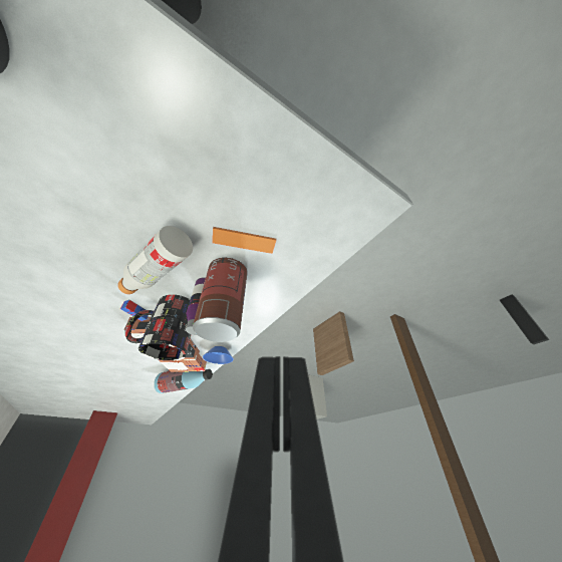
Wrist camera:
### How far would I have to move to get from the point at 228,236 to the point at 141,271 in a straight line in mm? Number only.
136

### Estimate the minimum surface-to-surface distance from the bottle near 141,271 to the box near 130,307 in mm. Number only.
81

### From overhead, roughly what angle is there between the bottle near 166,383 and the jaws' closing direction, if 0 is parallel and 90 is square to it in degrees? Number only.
25

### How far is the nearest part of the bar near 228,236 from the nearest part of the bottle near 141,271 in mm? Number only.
28

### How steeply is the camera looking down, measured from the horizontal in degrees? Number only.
40

